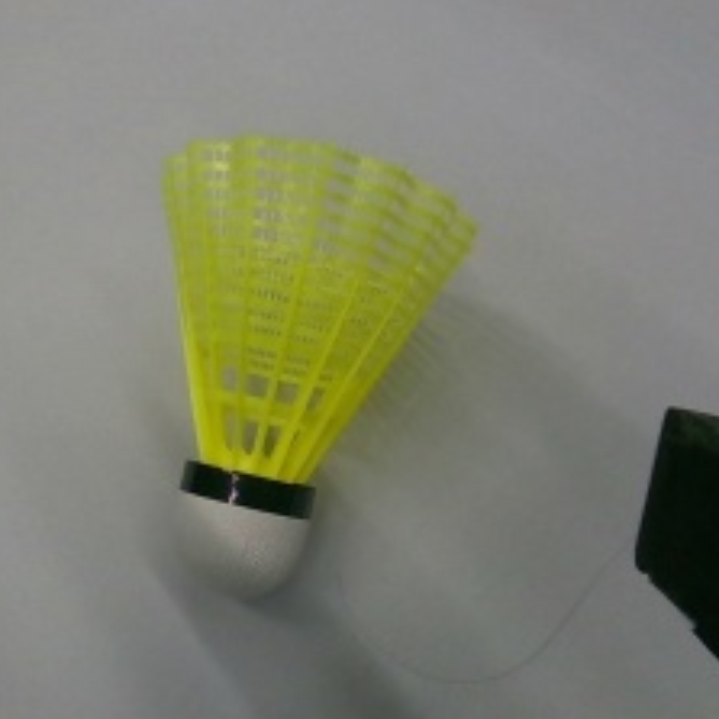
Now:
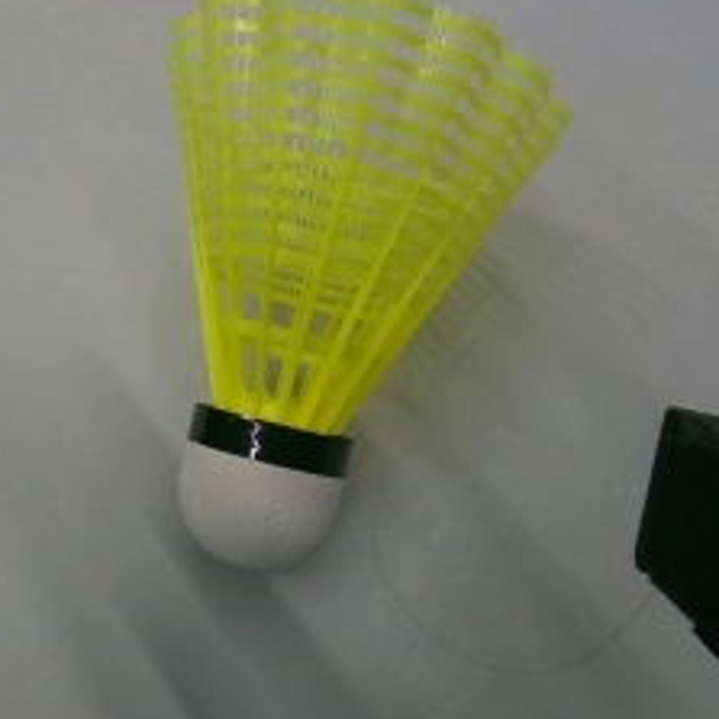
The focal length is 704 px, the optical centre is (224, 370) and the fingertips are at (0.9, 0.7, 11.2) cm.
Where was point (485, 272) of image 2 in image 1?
[427, 347]
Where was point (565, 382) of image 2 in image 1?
[498, 437]
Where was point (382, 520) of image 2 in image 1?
[343, 557]
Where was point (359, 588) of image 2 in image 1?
[325, 615]
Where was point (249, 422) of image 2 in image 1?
[228, 474]
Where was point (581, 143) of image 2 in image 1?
[504, 242]
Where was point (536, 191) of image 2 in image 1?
[469, 281]
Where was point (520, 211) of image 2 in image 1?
[457, 296]
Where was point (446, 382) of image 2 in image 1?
[396, 439]
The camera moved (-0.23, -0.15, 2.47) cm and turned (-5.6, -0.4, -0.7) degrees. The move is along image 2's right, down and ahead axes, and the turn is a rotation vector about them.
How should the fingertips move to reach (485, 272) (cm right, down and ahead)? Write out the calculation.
In image 1: (427, 347)
Lens distortion: small
Corrected for the turn = (427, 347) rotated by (5.6, 0.4, 0.7) degrees = (435, 280)
Shift in x = 435 - 485 = -50 px
Pixels from centre = 435 - 224 = 211 px
Depth = (focal length · move right - pixels from centre · move ahead) / shift = (704 · (-0.23) - 211 · 2.47) / (-50) = (-161.92 - 521.17) / (-50) = -683.09 / (-50) = 13.7 cm
Right of the camera = (x - centre x) · depth / focal length = (485 - 224) · 13.7 / 704 = 5.1 cm
Down from the camera = (y - centre y) · depth / focal length = (272 - 370) · 13.7 / 704 = -1.9 cm
From the fingertips = (right, down, depth) - fingertips = (5.1, -1.9, 13.7) - (0.9, 0.7, 11.2) = (4.2, -2.6, 2.5) cm
Between the fingers? no
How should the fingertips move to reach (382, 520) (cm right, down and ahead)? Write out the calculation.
In image 1: (343, 557)
Lens distortion: small
Corrected for the turn = (343, 557) rotated by (5.6, 0.4, 0.7) degrees = (344, 487)
Shift in x = 344 - 382 = -38 px
Pixels from centre = 344 - 224 = 120 px
Depth = (focal length · move right - pixels from centre · move ahead) / shift = (704 · (-0.23) - 120 · 2.47) / (-38) = (-161.92 - 296.4) / (-38) = -458.32 / (-38) = 12.1 cm
Right of the camera = (x - centre x) · depth / focal length = (382 - 224) · 12.1 / 704 = 2.7 cm
Down from the camera = (y - centre y) · depth / focal length = (520 - 370) · 12.1 / 704 = 2.6 cm
From the fingertips = (right, down, depth) - fingertips = (2.7, 2.6, 12.1) - (0.9, 0.7, 11.2) = (1.8, 1.9, 0.9) cm
Between the fingers? no
